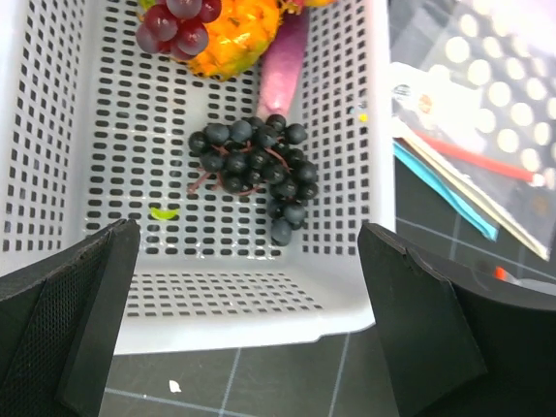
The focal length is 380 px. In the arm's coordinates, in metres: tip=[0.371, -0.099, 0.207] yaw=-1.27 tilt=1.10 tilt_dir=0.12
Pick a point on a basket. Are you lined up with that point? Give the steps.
Basket: pixel (88, 118)
Spot straight below the gripper: (178, 248)
Offset right in the image ≈ -0.078 m
Offset up in the image ≈ 0.104 m
Image right, in the arm's axes = (cos(yaw), sin(yaw)) = (cos(-1.27), sin(-1.27)) = (0.296, -0.955)
Image up, in the arm's axes = (-sin(yaw), cos(yaw)) = (0.955, 0.296)
Move = offset right × image right + offset up × image up = -0.078 × (0.296, -0.955) + 0.104 × (0.955, 0.296) = (0.076, 0.105) m
Target = tip + move = (0.371, -0.099) + (0.076, 0.105) = (0.447, 0.006) m
Distance to move = √(0.076² + 0.105²) = 0.130 m
Lined up (within 0.02 m)? 0.130 ≥ 0.02, so no
